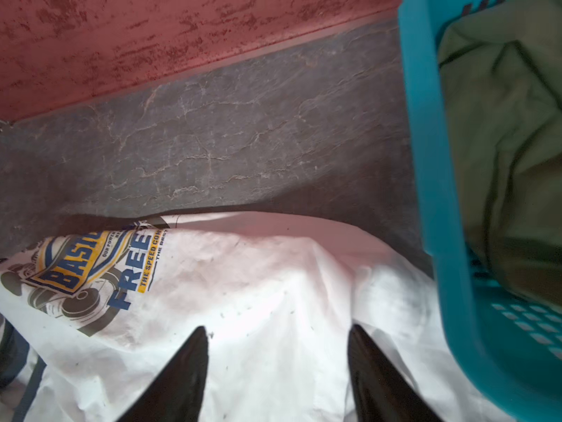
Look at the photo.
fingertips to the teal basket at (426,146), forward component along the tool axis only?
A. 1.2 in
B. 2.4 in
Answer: B. 2.4 in
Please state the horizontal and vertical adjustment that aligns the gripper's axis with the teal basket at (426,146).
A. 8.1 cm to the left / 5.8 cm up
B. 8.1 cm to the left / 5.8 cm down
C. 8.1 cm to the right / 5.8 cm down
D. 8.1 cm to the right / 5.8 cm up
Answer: D. 8.1 cm to the right / 5.8 cm up
